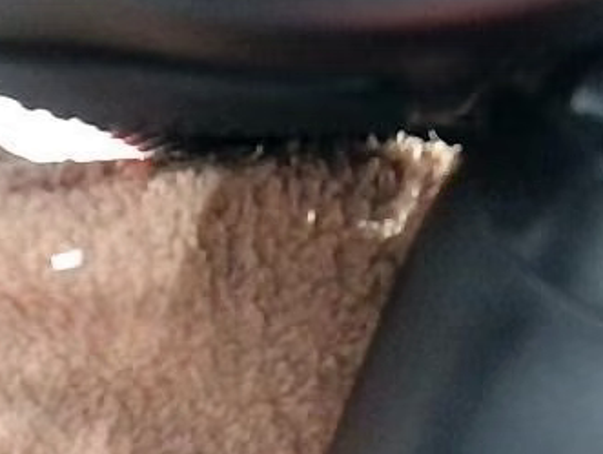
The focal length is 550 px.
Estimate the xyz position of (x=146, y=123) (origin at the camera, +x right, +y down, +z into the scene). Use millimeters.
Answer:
(-19, -13, 74)

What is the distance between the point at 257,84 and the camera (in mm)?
66

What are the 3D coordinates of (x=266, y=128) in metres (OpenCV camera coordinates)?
(-0.004, -0.012, 0.072)

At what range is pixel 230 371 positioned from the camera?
3.12 inches

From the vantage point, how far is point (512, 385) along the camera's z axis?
0.184 ft

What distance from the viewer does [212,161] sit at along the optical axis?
0.255ft

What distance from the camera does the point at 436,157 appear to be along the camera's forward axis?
76 mm

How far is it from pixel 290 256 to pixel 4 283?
1.64 inches

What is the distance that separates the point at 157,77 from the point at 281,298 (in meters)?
0.032

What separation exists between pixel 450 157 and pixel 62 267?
0.056 m

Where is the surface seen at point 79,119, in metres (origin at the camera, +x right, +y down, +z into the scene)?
(-0.028, -0.013, 0.074)

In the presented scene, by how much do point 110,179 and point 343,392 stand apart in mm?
44

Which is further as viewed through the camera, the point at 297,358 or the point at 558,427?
the point at 297,358

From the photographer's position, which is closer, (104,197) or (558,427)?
(558,427)

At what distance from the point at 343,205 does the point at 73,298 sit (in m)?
0.042

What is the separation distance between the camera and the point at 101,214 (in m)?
0.080

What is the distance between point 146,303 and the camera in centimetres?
8.1

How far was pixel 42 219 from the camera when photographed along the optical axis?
8.0cm

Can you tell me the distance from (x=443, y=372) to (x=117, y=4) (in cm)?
5.0

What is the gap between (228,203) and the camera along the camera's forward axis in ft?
0.256
